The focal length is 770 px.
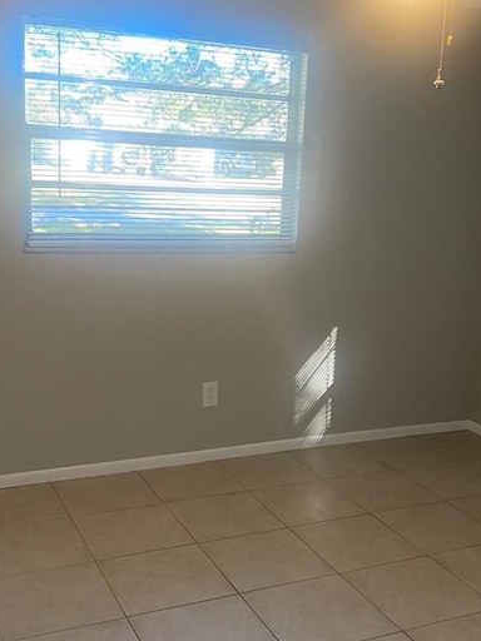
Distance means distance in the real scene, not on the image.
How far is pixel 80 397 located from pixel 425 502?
1537 mm

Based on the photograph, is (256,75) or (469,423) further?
(469,423)

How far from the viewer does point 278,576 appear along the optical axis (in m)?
2.58

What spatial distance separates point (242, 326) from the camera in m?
3.52

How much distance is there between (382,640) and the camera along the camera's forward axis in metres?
2.24

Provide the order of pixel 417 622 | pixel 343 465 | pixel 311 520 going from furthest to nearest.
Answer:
pixel 343 465, pixel 311 520, pixel 417 622

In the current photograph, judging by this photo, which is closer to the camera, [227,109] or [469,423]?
[227,109]

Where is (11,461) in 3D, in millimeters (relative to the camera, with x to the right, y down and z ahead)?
(-960, 594, 3224)

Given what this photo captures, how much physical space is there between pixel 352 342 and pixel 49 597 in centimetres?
195

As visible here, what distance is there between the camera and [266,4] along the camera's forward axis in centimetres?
329

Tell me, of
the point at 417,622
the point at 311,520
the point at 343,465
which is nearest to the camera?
the point at 417,622

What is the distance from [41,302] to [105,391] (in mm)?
479

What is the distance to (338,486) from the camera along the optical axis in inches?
132

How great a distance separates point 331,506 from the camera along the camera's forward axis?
3.15 m

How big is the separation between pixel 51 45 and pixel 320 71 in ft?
3.84

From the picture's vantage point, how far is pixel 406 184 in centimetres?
373

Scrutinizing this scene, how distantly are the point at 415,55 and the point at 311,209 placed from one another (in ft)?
2.88

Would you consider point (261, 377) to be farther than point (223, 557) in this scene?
Yes

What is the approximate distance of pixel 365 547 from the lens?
9.20 ft

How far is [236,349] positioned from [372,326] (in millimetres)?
736

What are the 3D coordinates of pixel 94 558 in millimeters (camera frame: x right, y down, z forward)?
(-508, 833, 2658)

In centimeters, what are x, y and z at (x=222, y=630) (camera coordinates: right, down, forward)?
(-5, 93, 227)

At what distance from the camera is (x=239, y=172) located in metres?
3.39
